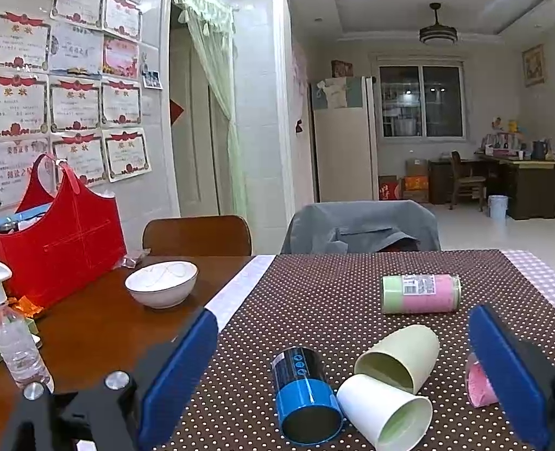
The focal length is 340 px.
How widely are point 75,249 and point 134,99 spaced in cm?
81.8

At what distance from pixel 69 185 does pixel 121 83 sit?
67.7 cm

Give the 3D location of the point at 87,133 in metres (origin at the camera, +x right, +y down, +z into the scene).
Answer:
(-0.728, -0.328, 1.080)

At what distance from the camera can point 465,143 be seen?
14.500 feet

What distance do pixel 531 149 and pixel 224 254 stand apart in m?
4.264

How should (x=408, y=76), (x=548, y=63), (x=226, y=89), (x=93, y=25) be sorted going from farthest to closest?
1. (x=408, y=76)
2. (x=548, y=63)
3. (x=226, y=89)
4. (x=93, y=25)

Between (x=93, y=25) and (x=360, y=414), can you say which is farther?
(x=93, y=25)

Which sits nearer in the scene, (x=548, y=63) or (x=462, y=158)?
(x=548, y=63)

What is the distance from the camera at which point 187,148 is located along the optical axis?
2448mm

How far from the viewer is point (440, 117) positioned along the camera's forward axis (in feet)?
14.675

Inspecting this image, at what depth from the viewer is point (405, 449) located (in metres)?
0.268

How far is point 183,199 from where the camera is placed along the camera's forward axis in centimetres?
252.6

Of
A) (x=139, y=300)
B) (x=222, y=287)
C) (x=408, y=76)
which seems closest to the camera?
(x=139, y=300)

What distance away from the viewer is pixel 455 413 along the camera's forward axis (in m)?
0.299

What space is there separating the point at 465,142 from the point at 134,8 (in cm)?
479.4

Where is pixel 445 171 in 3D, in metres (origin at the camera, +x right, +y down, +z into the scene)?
(2.339, -0.771, 4.254)

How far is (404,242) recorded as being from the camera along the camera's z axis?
1015 millimetres

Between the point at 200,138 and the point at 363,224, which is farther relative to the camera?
the point at 200,138

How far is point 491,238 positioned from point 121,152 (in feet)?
10.386

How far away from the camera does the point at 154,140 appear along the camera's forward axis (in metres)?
1.511

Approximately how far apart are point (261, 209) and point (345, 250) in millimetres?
1632

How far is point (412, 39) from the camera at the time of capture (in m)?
4.169

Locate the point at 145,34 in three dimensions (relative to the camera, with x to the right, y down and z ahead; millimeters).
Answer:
(-680, -896, 1342)
